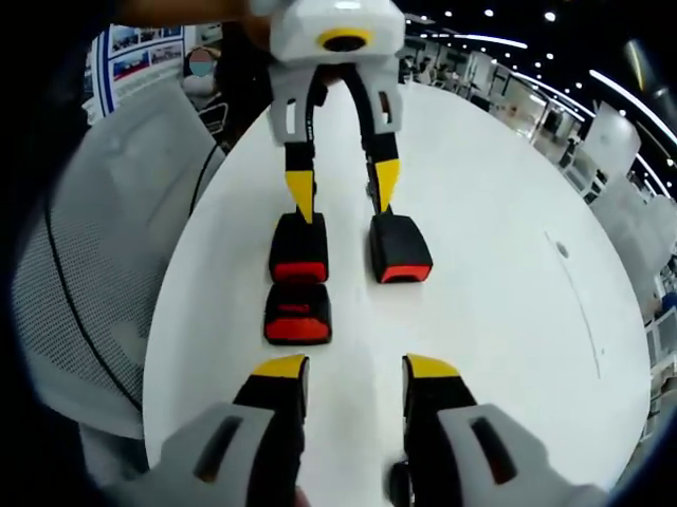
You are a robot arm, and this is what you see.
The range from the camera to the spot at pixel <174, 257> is 19.7 cm.
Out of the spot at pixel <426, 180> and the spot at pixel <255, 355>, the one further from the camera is the spot at pixel <426, 180>.
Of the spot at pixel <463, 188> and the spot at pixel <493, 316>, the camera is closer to the spot at pixel <493, 316>.
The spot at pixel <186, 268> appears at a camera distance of 19.1 cm.
